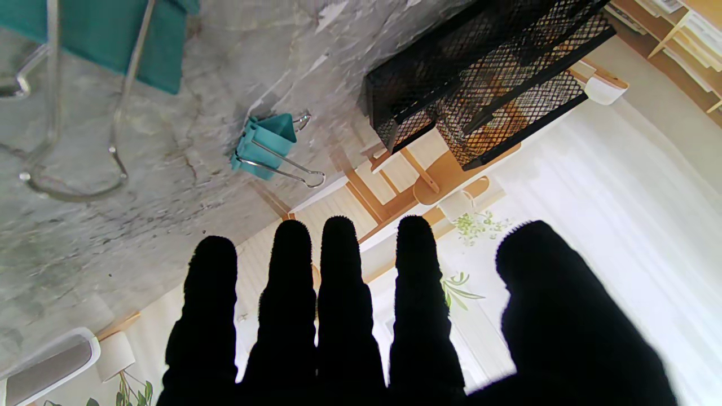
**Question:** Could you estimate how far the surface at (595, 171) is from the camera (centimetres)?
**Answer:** About 44.2 cm

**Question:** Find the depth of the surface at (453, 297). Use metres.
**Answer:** About 0.463 m

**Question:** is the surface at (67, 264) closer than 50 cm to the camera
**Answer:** Yes

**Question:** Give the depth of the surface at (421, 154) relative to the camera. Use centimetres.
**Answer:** About 51.2 cm

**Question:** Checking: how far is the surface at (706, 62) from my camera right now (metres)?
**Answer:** About 0.439 m

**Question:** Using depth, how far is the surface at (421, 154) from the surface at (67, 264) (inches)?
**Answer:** About 17.8 in

